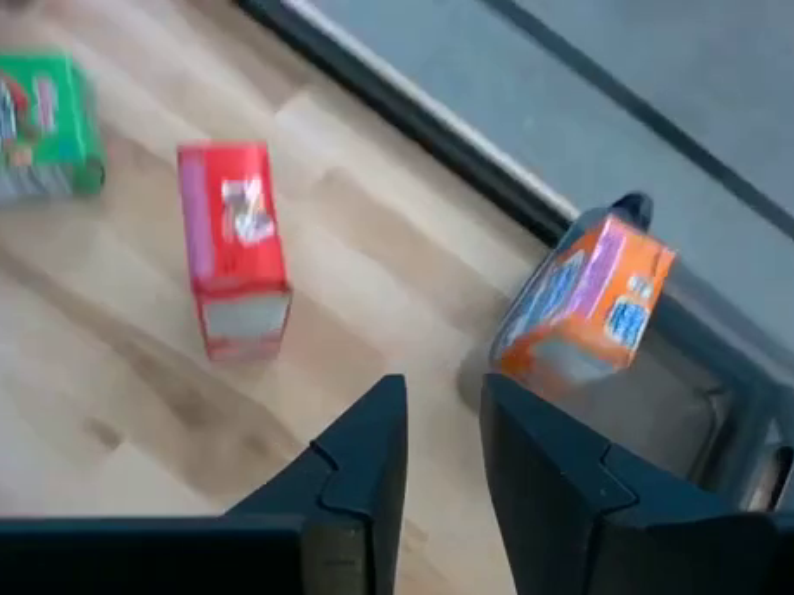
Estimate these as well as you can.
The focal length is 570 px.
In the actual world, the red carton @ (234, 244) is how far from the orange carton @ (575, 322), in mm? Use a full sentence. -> The estimated distance from the orange carton @ (575, 322) to the red carton @ (234, 244) is 155 mm.
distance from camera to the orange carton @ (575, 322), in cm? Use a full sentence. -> In this image, the depth of the orange carton @ (575, 322) is roughly 26 cm.
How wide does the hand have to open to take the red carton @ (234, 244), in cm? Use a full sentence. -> Side to side, the width of the red carton @ (234, 244) is about 4 cm.
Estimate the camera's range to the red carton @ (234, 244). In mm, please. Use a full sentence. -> The estimated depth of the red carton @ (234, 244) from the camera is 234 mm.
